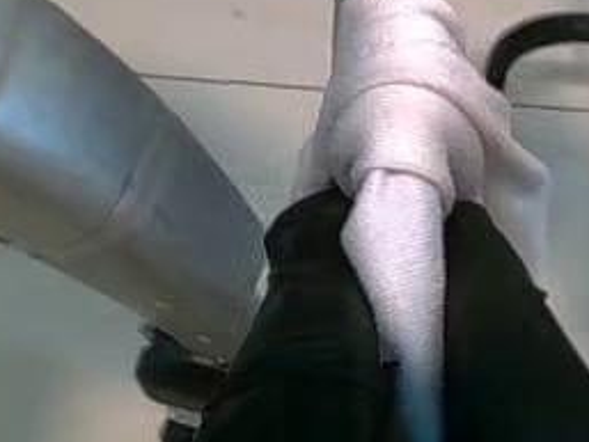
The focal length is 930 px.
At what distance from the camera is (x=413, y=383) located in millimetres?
74

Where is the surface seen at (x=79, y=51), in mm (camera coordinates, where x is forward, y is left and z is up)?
(356, 84, 66)

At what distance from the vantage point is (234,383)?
0.069m

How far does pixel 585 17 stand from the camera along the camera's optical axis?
78.0cm

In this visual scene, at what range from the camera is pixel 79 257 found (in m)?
0.395

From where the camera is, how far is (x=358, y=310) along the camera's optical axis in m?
0.071

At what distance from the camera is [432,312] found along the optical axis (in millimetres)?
73

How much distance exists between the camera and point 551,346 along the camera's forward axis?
71mm

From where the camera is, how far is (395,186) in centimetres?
8.5

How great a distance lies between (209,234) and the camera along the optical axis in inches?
16.42

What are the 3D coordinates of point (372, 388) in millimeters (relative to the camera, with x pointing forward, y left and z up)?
(69, -6, -12)

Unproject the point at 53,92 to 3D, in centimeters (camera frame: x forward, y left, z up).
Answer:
(34.5, 9.0, 4.8)
